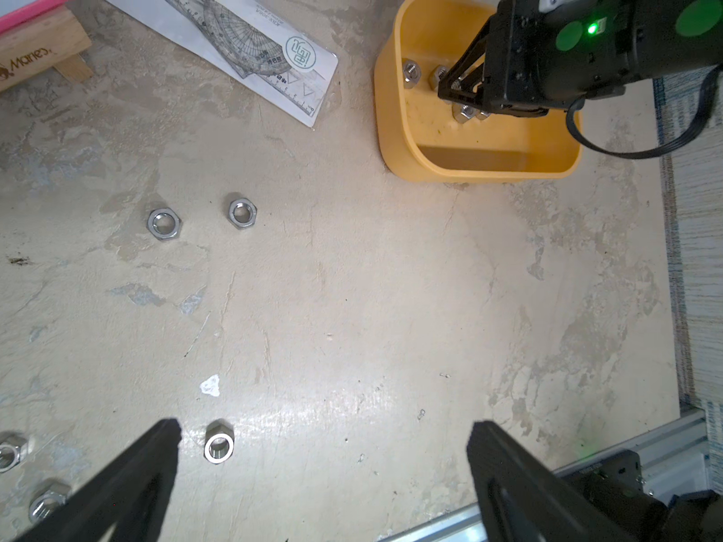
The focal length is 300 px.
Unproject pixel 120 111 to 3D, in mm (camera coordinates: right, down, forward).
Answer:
(-195, -121, 223)

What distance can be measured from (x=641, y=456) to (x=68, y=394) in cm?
72.6

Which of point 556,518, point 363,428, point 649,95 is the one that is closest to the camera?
point 556,518

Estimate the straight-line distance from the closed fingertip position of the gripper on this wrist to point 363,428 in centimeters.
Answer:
23.9

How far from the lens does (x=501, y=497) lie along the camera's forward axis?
0.302 feet

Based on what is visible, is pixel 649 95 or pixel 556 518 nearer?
pixel 556 518

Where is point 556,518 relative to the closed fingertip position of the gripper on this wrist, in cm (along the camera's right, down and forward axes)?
(5.3, 0.3, -2.2)

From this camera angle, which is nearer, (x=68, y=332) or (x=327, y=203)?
(x=68, y=332)

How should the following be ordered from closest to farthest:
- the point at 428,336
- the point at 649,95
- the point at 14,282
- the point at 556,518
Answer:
the point at 556,518
the point at 14,282
the point at 428,336
the point at 649,95

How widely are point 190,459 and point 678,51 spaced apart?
0.408 m

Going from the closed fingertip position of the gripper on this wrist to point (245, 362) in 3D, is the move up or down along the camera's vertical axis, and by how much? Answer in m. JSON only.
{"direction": "down", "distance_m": 0.028}

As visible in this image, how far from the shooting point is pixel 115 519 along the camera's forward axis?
61mm

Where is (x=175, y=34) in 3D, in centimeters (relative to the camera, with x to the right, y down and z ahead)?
(-15.7, -18.7, 23.6)

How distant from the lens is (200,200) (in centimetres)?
24.9

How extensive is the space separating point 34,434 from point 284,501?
20.2 cm

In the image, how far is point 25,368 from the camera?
0.196 metres

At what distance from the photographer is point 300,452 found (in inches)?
11.18

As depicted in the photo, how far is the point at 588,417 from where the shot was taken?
46.7 centimetres

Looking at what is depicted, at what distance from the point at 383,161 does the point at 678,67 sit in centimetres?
21.0

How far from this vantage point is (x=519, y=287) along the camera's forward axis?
41.3 centimetres

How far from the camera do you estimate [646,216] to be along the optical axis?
544 millimetres

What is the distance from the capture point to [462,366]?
36.9 centimetres

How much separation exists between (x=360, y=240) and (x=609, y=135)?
18.00 inches

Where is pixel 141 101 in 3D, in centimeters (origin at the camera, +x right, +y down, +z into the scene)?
(-18.2, -13.1, 22.9)

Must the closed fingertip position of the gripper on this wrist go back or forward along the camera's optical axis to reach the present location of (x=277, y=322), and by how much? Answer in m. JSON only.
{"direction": "forward", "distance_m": 0.180}

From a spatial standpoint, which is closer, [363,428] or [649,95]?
[363,428]

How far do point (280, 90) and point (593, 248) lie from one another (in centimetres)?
47.8
